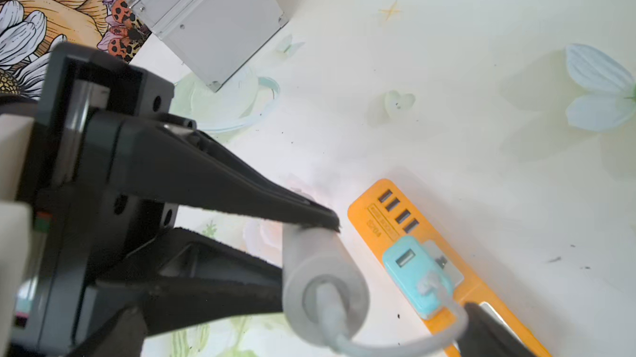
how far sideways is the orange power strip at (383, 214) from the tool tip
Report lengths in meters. Right: 0.071 m.
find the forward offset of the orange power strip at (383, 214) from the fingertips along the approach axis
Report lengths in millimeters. 152 mm.
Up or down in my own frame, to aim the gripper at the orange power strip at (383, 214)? Down.
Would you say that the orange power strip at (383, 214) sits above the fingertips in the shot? Yes.
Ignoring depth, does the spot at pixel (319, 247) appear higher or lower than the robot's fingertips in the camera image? Higher.
